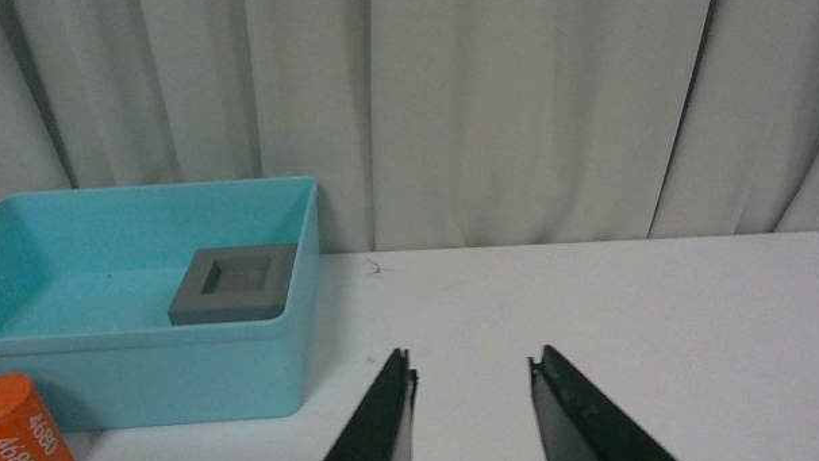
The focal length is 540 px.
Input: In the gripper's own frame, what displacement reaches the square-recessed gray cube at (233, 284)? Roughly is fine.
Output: left: 6 inches; down: 7 inches; forward: 11 inches
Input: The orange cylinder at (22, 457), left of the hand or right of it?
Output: left
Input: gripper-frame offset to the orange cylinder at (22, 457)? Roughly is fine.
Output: left: 10 inches; down: 9 inches; forward: 6 inches
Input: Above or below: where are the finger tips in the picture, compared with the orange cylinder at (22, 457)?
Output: above
